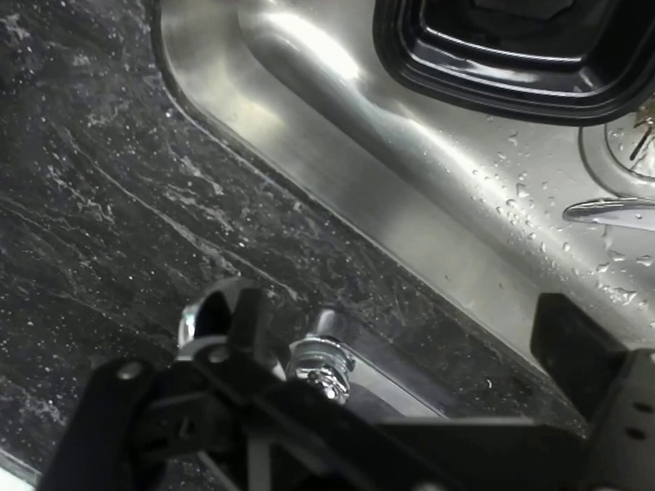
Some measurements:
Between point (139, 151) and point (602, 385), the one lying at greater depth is point (139, 151).
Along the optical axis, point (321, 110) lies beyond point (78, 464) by 233 millimeters.
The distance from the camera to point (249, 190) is 232 millimeters.
